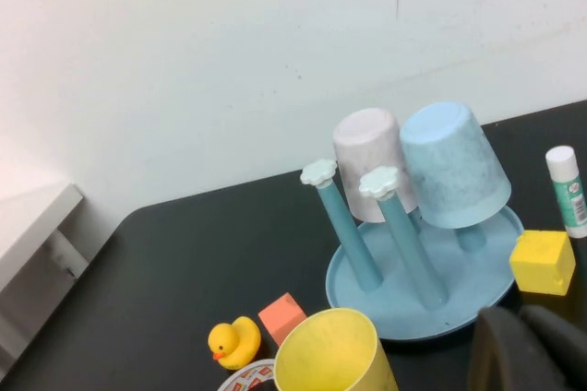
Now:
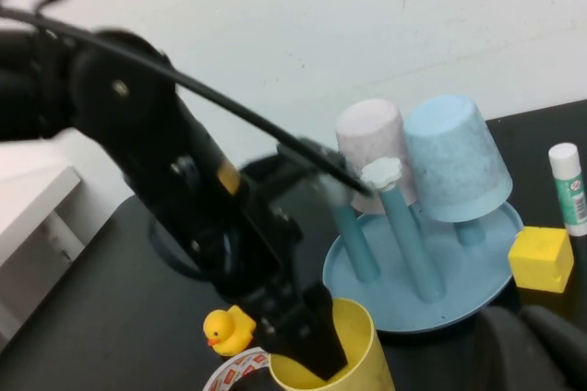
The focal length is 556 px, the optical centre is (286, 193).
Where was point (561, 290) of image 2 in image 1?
[564, 293]
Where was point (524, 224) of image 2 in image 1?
[525, 228]
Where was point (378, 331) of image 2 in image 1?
[382, 340]
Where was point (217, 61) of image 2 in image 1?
[214, 75]
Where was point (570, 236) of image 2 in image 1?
[571, 238]
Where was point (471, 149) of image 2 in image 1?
[468, 155]
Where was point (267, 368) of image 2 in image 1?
[272, 380]
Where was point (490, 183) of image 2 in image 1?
[488, 188]
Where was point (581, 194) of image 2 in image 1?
[579, 196]
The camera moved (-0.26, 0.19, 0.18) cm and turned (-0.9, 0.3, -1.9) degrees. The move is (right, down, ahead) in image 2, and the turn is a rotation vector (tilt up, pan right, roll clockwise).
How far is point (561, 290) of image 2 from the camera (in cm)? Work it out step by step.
Match in image 1: (564, 293)
Lens distortion: small
Corrected for the turn = (564, 293) rotated by (0.9, -0.3, 1.9) degrees = (556, 293)
Shift in x = 556 - 561 = -5 px, too small to triangulate
Depth by eye: about 37.7 cm
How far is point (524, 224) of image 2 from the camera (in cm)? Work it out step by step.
Match in image 1: (525, 228)
Lens distortion: small
Corrected for the turn = (525, 228) rotated by (0.9, -0.3, 1.9) degrees = (520, 227)
Shift in x = 520 - 524 = -4 px, too small to triangulate
Depth by eye: about 44.2 cm
